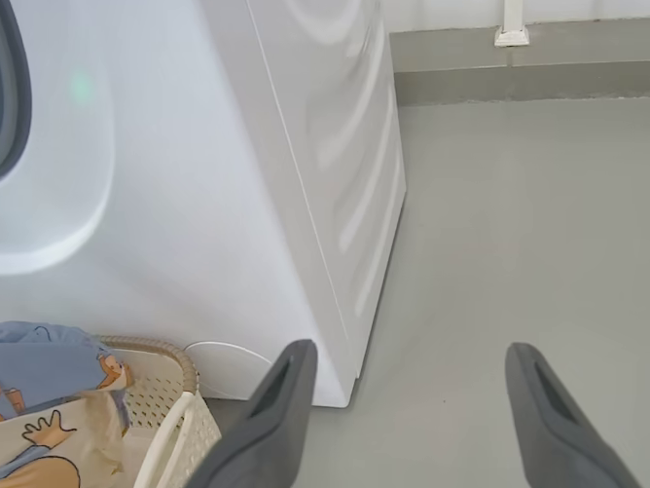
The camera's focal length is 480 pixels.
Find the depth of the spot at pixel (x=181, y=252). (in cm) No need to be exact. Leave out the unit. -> 37
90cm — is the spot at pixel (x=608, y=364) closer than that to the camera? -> Yep.
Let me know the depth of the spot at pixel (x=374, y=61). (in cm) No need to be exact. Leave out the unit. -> 53
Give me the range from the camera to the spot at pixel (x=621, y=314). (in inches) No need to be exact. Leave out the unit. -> 19
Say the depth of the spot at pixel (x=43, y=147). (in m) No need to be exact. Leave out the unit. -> 0.36
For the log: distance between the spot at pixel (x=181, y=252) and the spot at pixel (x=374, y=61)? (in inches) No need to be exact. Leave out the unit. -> 12
